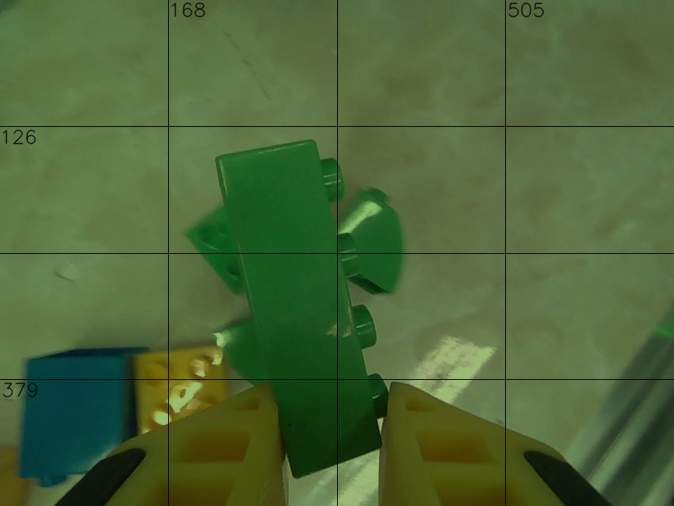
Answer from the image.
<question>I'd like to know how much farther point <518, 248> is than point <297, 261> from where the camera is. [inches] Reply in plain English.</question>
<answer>Taking point <297, 261> as the reference, point <518, 248> is farther away by 4.6 inches.</answer>
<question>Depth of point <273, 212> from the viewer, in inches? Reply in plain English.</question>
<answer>Point <273, 212> appears at a camera distance of 3.2 inches.</answer>
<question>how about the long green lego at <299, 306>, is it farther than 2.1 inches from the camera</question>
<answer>Yes</answer>
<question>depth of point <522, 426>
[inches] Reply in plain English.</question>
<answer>Point <522, 426> has a depth from the camera of 7.5 inches.</answer>
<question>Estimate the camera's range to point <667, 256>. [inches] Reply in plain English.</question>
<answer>The photo places point <667, 256> at a depth of 8.2 inches.</answer>
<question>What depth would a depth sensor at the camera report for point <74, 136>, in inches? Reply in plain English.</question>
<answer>From the lens, point <74, 136> is about 7.0 inches away.</answer>
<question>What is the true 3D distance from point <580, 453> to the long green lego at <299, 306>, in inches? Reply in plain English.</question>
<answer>Taking depth into account, point <580, 453> and the long green lego at <299, 306> are 7.2 inches apart.</answer>
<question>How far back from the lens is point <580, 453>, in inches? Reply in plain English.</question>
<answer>Point <580, 453> lies at roughly 7.5 inches from the camera.</answer>
